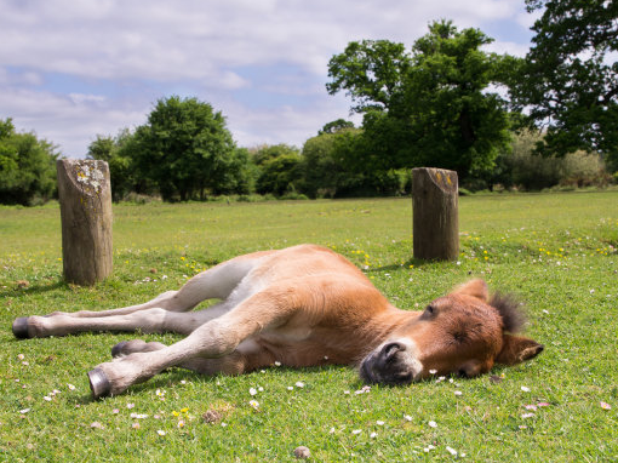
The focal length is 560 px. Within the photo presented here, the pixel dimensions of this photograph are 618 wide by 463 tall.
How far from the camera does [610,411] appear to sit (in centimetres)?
349

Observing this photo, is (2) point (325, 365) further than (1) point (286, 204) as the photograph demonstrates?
No

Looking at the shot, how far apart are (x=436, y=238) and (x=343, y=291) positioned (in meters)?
6.21

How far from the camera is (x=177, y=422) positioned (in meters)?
3.52

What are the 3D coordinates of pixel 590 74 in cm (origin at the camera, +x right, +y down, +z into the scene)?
(1914, -1066, 3732)

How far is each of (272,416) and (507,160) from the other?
5997 cm

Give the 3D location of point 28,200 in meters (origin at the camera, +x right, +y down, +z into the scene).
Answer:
(-24.59, -2.73, 50.08)

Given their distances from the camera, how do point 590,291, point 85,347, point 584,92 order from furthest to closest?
point 584,92 > point 590,291 > point 85,347

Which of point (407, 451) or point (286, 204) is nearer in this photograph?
point (407, 451)

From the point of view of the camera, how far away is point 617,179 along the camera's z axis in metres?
53.6

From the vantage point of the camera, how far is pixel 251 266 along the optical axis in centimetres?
611

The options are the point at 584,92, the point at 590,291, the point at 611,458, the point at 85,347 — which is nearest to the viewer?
the point at 611,458

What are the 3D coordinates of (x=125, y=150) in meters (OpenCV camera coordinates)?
(-19.47, -8.57, 60.18)

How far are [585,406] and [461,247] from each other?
8.61m

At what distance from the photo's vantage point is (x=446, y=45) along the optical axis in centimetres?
4585

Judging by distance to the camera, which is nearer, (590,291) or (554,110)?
(590,291)

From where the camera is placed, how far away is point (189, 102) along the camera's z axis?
58340mm

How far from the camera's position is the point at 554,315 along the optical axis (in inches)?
252

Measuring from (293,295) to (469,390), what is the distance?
157cm

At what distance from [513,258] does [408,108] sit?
39675 millimetres

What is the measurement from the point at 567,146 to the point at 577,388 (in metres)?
37.3

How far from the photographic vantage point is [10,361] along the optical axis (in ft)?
16.6

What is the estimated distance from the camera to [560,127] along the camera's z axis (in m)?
38.3
